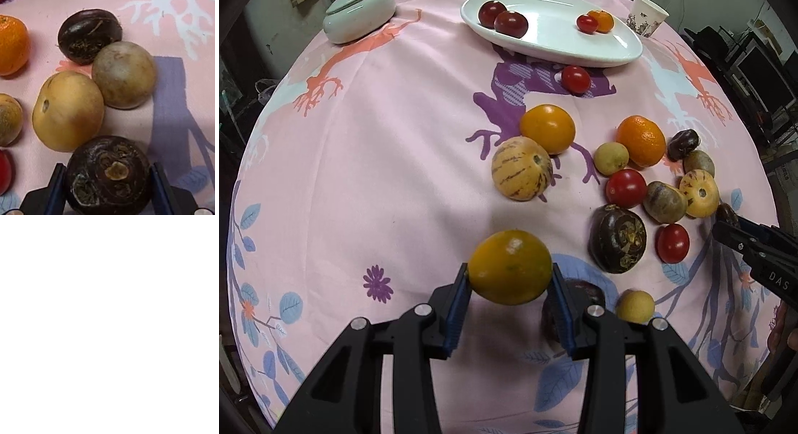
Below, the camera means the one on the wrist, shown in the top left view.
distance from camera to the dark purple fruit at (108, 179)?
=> 105 millimeters.
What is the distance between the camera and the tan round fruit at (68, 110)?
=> 122 millimeters.
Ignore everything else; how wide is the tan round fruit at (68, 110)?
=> 38 millimeters.
